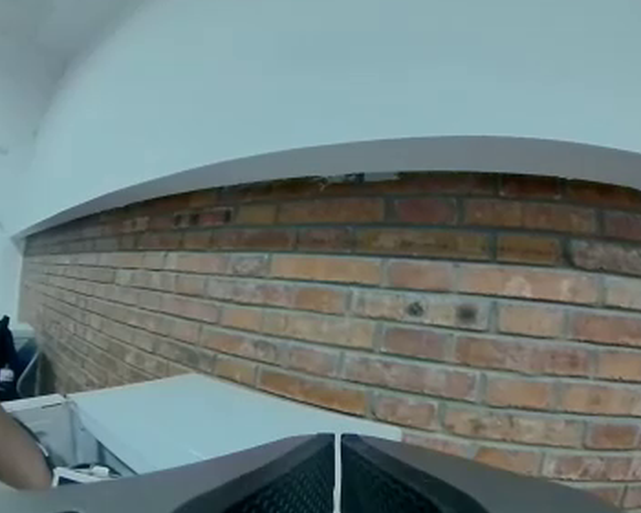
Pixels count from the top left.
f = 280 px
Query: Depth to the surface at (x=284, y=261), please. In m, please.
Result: 0.584 metres.
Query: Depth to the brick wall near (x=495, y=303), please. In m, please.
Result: 0.397 metres.
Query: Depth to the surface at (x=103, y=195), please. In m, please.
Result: 0.739 metres.
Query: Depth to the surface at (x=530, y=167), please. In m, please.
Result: 0.355 metres.
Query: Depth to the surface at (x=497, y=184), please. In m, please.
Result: 0.433 metres.
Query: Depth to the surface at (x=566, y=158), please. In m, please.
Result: 0.302 metres.
